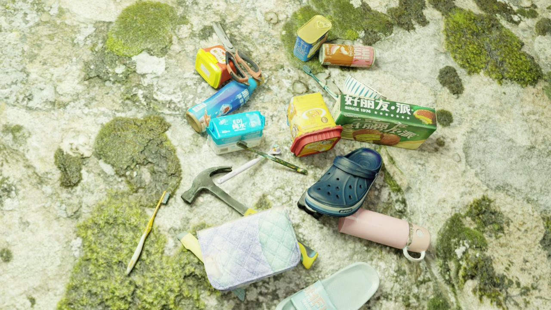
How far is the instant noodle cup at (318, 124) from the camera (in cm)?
94.5
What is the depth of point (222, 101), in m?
0.948
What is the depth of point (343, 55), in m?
1.058
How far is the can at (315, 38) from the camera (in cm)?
107.9
